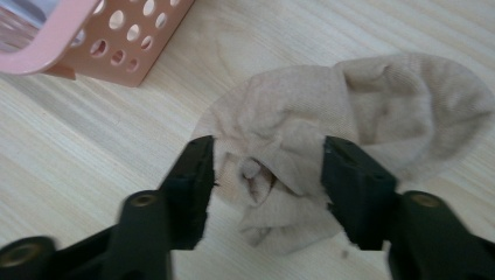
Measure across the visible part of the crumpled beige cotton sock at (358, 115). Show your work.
Real size ≈ 15.2 cm
Endpoints: (222, 199), (450, 60)
Size in pixels = √((450 − 222)² + (199 − 60)²) = 267 px
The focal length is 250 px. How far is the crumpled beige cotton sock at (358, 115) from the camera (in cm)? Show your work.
Depth = focal length × real size / size in pixels = 250 × 15.2 / 267 = 14.2 cm
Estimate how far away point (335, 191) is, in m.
0.089
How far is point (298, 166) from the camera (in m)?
0.146
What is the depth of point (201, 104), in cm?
16.5
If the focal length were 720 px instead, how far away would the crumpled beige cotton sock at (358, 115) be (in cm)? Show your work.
Depth = focal length × real size / size in pixels = 720 × 15.2 / 267 = 41.0 cm
